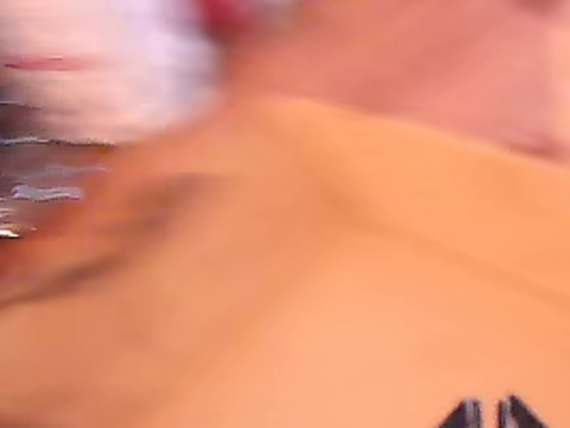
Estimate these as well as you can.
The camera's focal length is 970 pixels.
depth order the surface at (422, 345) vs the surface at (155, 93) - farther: surface at (155, 93)
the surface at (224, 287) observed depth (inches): 21
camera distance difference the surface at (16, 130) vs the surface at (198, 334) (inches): 3
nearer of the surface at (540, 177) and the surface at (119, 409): surface at (540, 177)
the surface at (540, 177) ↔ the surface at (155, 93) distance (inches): 13
